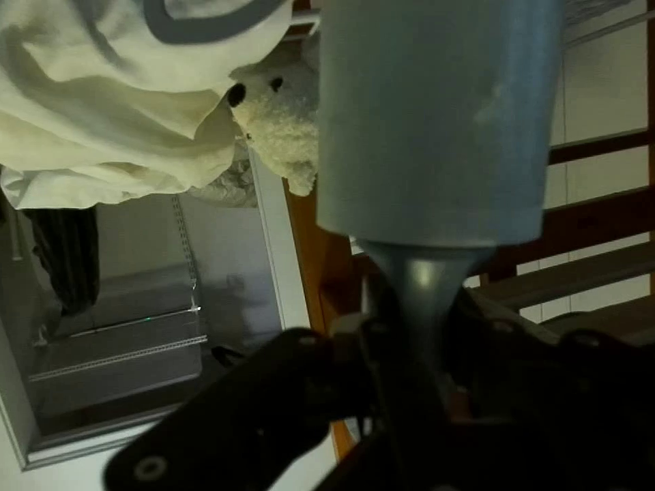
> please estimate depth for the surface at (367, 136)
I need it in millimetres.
Roughly 126 millimetres from the viewpoint.
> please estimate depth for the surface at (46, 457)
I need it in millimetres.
Roughly 1585 millimetres from the viewpoint.
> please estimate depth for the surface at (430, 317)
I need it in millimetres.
Roughly 138 millimetres from the viewpoint.
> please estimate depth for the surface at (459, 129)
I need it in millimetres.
Roughly 119 millimetres from the viewpoint.
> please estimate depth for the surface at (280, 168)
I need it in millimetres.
Roughly 306 millimetres from the viewpoint.
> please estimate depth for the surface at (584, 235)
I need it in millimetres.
Roughly 768 millimetres from the viewpoint.
